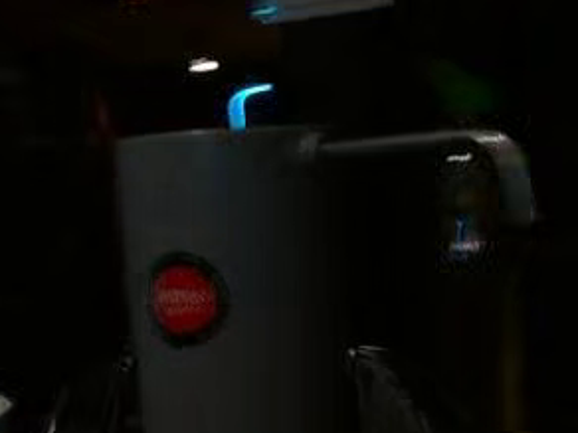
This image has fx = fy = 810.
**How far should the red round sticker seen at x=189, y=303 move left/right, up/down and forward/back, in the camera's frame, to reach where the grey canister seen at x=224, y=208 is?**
17 mm right, 46 mm up, 7 mm back

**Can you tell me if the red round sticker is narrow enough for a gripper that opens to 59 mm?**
Yes

